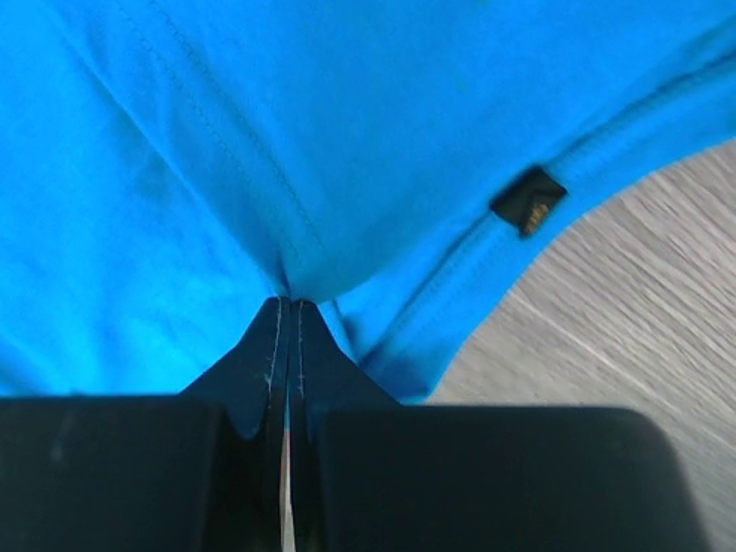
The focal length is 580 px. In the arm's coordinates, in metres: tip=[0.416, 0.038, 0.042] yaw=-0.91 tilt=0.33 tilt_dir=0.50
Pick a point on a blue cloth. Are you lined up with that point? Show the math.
Blue cloth: pixel (128, 113)
Going straight down, the gripper lands at: (287, 273)
Offset right in the image ≈ -0.038 m
Offset up in the image ≈ 0.045 m
Image right, in the arm's axes = (cos(yaw), sin(yaw)) = (cos(-0.91), sin(-0.91)) = (0.614, -0.790)
Image up, in the arm's axes = (-sin(yaw), cos(yaw)) = (0.790, 0.614)
Move = offset right × image right + offset up × image up = -0.038 × (0.614, -0.790) + 0.045 × (0.790, 0.614) = (0.012, 0.058) m
New position = tip + move = (0.416, 0.038) + (0.012, 0.058) = (0.428, 0.096) m
Length of the move = √(0.012² + 0.058²) = 0.059 m
Lined up (within 0.02 m)? 0.059 ≥ 0.02, so no
